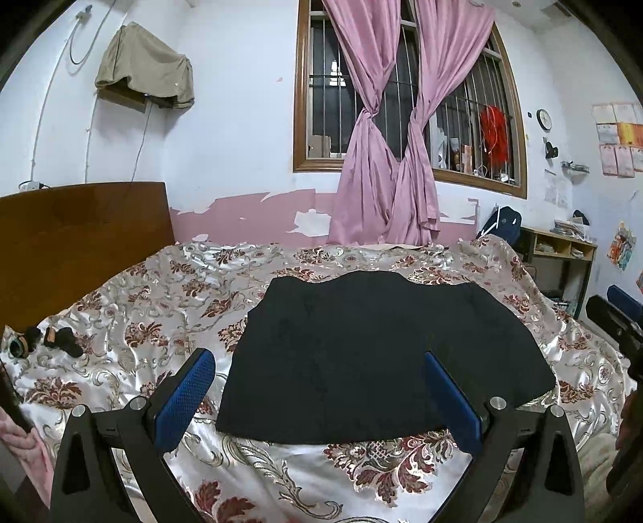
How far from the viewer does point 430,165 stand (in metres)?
1.347

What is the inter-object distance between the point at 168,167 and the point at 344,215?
1.265 m

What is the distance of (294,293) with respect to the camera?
1.429 ft

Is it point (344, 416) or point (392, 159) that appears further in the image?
point (392, 159)

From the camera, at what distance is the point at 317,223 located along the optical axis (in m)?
1.491

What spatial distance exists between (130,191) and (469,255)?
1.961 metres

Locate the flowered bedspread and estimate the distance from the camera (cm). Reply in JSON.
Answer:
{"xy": [160, 305], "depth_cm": 74.4}

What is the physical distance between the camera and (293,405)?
0.880 ft

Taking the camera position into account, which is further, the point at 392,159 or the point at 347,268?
the point at 392,159

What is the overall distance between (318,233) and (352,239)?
0.711 feet

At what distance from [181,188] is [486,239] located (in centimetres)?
199.9

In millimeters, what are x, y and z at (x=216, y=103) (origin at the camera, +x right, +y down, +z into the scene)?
(-673, -1179, 1228)

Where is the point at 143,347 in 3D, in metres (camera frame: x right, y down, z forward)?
(-0.453, 0.174, 0.509)

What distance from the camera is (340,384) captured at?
278 millimetres

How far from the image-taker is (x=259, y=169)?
4.557 feet

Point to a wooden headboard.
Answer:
(76,241)

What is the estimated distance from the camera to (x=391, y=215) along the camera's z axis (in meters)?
1.386

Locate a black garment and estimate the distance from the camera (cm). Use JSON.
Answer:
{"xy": [373, 350], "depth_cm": 31.0}

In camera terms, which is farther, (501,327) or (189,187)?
(189,187)

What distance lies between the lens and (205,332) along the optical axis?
1.597 feet
